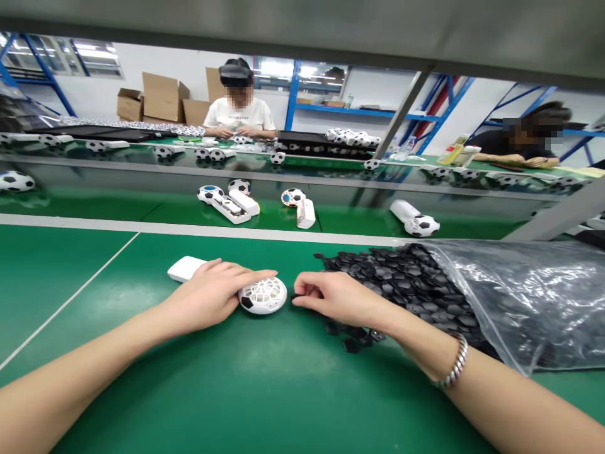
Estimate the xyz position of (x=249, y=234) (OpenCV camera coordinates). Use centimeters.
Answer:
(-10.7, 2.1, 38.4)

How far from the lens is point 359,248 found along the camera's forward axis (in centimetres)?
42.5

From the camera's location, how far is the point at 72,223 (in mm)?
339

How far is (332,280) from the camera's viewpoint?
236mm

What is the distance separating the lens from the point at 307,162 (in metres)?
1.168

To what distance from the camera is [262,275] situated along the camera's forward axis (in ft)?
0.817

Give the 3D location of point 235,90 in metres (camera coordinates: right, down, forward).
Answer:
(-0.354, -0.961, 1.009)

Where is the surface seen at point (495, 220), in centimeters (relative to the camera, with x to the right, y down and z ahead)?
(57.4, -2.8, 68.3)

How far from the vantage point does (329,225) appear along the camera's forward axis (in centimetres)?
141.1

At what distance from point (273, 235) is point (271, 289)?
6.73 inches

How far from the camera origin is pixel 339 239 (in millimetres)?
416

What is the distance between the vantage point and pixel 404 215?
542mm

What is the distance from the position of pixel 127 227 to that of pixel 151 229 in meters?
0.049

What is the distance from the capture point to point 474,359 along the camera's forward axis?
0.204 m

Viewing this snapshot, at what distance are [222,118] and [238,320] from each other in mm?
1507

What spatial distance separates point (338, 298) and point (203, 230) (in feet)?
0.984

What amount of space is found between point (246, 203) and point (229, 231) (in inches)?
4.51
